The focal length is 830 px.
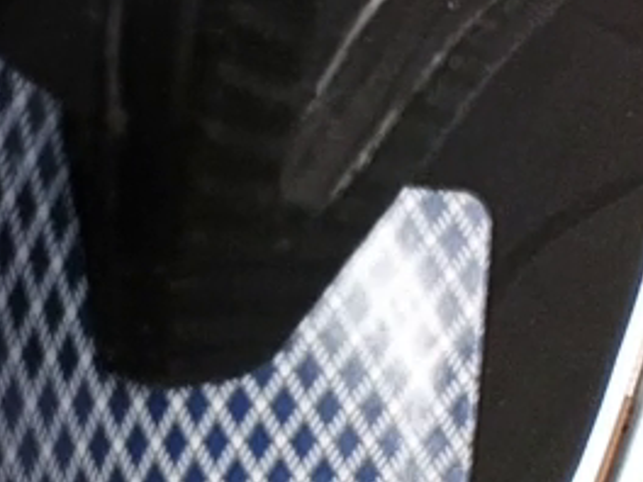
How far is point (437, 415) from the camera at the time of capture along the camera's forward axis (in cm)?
7.2

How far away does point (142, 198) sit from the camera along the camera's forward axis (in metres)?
0.052

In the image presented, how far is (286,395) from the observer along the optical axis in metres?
0.066

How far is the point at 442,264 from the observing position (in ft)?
0.241

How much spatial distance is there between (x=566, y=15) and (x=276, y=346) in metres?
0.231

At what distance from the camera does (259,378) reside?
0.065 metres

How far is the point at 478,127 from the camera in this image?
25.5 centimetres

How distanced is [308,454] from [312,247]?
0.017m

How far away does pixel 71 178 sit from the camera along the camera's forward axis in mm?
58

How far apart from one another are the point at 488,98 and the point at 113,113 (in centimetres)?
22.0

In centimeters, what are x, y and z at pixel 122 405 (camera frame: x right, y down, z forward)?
(-1.5, 1.2, 5.9)

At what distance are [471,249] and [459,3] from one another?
2.3 cm

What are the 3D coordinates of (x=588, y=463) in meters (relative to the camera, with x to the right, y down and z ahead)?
(0.081, 0.067, 0.237)

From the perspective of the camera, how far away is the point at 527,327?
0.800ft

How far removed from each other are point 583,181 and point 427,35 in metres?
0.203

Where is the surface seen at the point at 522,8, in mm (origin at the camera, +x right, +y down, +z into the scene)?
(17, -19, 65)

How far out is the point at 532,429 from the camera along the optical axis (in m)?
0.238
